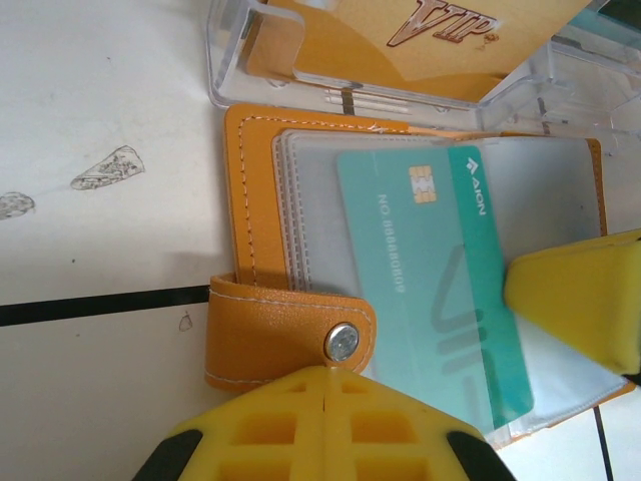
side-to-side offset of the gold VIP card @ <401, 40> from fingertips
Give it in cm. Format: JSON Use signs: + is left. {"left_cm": -2.0}
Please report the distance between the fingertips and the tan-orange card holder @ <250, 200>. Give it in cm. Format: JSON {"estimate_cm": 4.7}
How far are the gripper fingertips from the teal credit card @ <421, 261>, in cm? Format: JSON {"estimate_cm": 4.4}
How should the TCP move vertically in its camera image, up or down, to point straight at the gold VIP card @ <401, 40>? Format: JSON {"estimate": "up"}
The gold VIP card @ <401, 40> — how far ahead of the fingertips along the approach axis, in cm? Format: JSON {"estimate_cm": 4.8}
